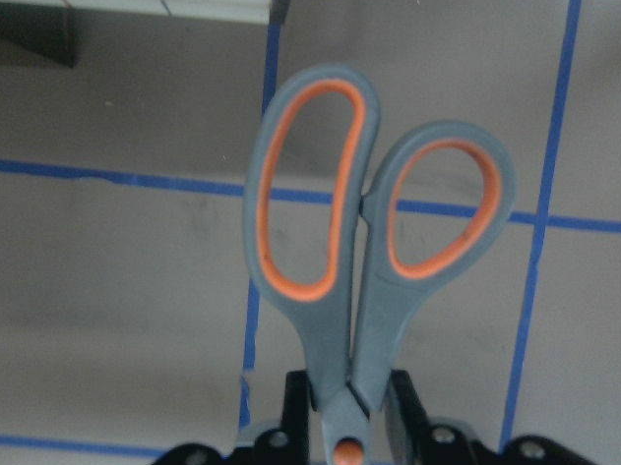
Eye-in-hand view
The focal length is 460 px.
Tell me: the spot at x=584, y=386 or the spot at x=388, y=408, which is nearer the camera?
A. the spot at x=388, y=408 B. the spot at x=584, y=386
A
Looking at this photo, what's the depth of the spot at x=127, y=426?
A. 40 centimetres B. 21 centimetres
A
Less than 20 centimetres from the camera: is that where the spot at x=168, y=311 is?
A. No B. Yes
A
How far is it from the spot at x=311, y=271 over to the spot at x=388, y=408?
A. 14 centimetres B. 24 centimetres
B
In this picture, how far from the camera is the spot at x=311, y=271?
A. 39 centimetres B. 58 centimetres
A
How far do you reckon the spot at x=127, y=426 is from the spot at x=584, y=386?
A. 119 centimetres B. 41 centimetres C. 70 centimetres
B
